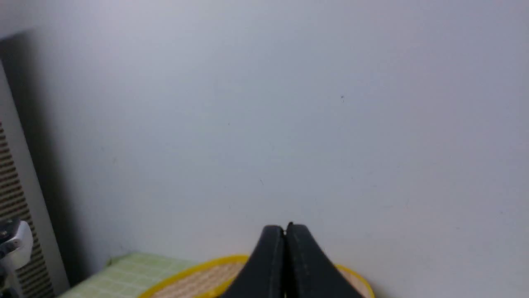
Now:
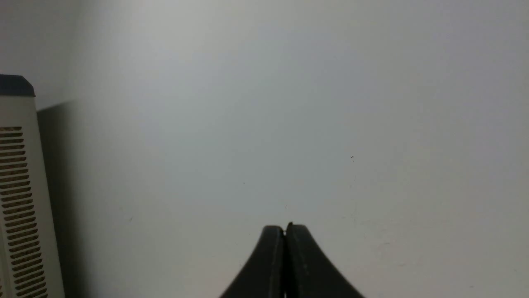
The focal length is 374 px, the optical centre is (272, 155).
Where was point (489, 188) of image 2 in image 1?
[483, 131]
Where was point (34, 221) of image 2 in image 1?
[13, 164]
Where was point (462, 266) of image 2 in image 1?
[449, 207]
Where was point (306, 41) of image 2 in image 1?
out of view
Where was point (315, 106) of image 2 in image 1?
[304, 42]
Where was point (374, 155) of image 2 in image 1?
[366, 96]
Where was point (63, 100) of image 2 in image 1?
[26, 33]
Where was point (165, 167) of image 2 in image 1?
[144, 108]
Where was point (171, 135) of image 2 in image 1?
[148, 73]
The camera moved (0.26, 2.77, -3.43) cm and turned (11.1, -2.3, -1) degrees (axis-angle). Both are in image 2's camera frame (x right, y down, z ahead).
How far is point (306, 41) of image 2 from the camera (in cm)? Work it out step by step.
Same point in image 1: out of view, so can't triangulate
Depth by eye ≈ 71.8 cm
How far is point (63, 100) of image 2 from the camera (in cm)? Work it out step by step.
Same point in image 1: (26, 33)
Lens distortion: small
Corrected for the turn = (26, 33) rotated by (-11.1, 2.3, 1) degrees = (58, 107)
Disparity in y = 107 - 100 = 7 px, too small to triangulate
Depth by eye ≈ 120.2 cm
